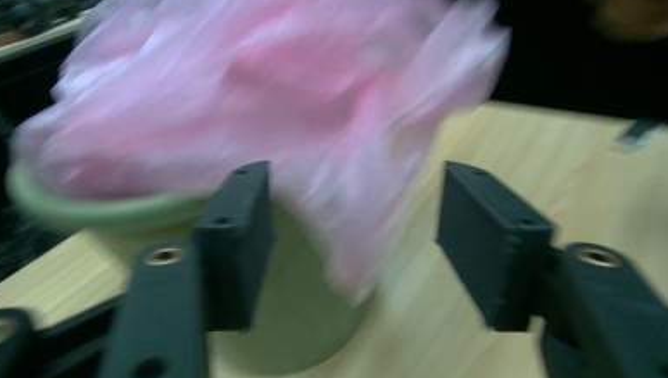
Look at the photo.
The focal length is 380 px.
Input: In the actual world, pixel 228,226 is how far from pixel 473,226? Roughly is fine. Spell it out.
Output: Six centimetres.
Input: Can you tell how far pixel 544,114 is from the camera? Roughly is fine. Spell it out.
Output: Forty-nine centimetres.
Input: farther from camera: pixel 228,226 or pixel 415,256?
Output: Pixel 415,256.
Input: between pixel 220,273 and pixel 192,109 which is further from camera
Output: Pixel 192,109.
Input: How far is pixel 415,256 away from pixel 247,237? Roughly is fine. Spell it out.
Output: Twenty-nine centimetres.
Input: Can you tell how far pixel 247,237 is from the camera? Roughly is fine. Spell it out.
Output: Eight centimetres.
